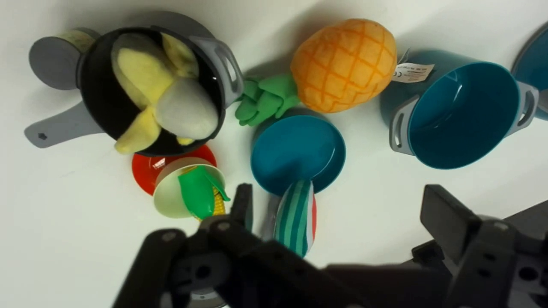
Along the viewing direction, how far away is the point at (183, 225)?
43.2 centimeters
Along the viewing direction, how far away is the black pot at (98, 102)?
26.8 centimeters
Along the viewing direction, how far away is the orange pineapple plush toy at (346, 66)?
26.7 centimeters
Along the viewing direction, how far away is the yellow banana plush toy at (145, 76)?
25.5 centimeters
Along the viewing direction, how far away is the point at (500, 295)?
7.5 centimeters
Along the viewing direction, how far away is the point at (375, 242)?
49.7 centimeters
